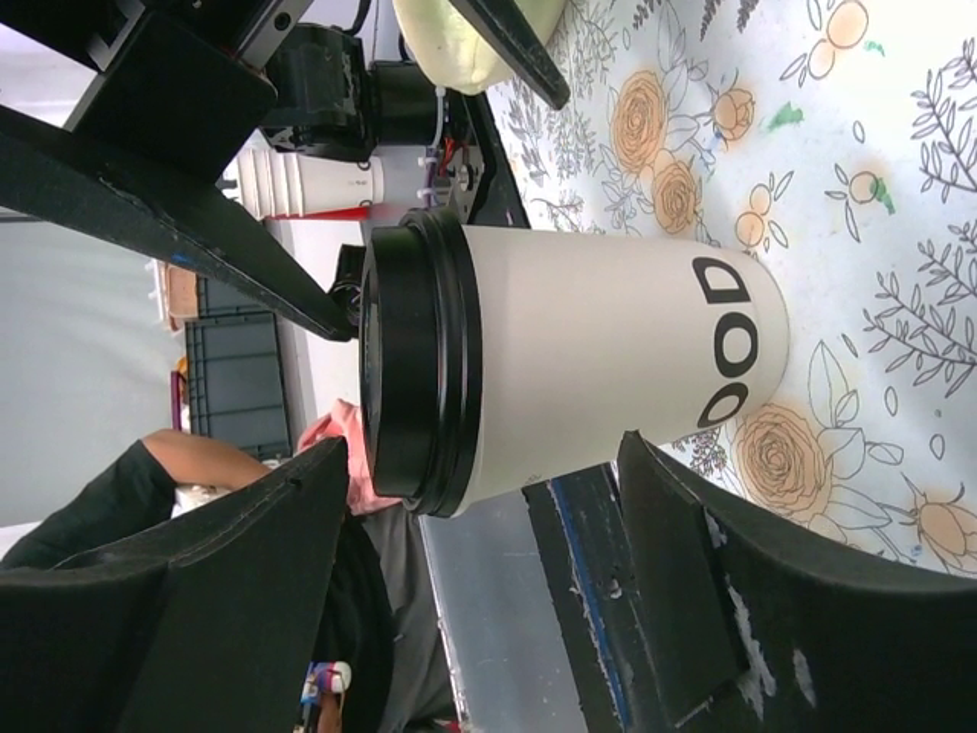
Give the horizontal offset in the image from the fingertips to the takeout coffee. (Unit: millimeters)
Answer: 8 millimeters right
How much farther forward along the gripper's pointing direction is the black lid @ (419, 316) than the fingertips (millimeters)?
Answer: 20 millimeters
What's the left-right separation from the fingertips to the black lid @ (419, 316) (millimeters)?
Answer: 15 millimeters left
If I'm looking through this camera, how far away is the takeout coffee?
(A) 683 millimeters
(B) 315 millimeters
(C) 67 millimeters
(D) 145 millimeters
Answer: (D)
